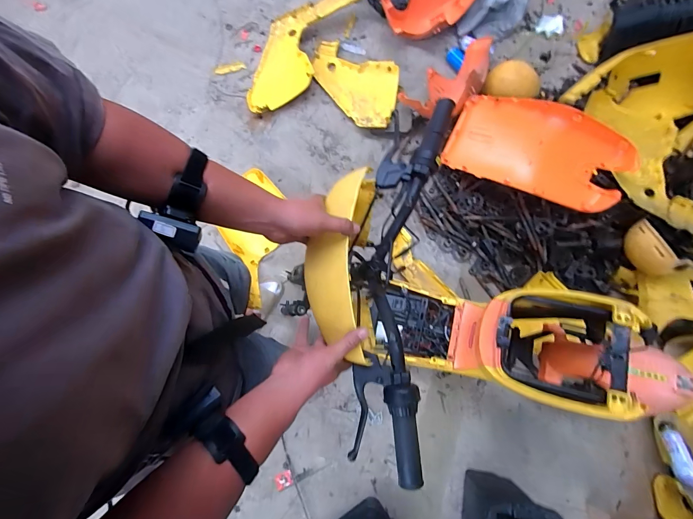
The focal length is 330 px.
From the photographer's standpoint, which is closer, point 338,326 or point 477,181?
point 338,326

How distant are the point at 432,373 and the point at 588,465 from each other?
603mm

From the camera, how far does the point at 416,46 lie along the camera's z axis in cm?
161.9

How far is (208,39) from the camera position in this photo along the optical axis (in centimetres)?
160.8

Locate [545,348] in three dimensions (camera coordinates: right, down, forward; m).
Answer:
(0.654, 0.294, 1.087)

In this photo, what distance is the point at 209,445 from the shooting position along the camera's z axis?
361mm

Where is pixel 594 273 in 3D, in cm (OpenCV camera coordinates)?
(98.1, 5.5, 130.6)

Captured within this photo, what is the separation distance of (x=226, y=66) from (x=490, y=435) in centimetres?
194.8

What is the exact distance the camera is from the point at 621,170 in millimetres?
1181

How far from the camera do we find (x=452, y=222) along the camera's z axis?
54.68 inches

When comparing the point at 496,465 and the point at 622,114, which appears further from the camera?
the point at 622,114

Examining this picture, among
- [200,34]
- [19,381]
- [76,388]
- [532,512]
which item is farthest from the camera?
[200,34]

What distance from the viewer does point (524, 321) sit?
3.730 feet

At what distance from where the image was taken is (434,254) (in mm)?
1388

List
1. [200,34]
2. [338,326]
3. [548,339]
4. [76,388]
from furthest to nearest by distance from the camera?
[200,34] → [548,339] → [338,326] → [76,388]

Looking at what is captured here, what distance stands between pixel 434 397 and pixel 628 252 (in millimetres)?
884

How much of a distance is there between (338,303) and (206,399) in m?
0.209

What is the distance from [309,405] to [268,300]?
437 mm

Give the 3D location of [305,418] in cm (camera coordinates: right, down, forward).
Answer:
(-15.4, 60.2, 125.3)

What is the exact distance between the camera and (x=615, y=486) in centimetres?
113.2

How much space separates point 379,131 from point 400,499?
1446 millimetres

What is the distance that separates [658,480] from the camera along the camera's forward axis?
1170 millimetres
